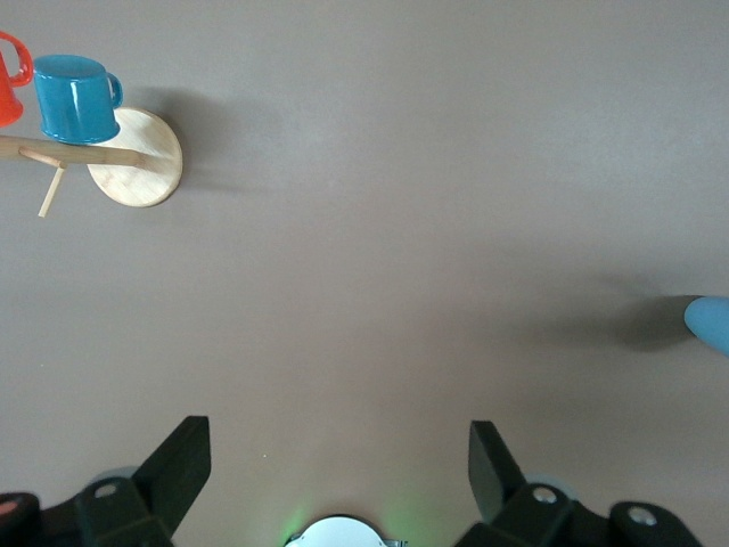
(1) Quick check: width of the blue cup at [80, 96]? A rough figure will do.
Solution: 9 centimetres.
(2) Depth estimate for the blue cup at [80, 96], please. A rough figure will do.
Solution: 44 centimetres.
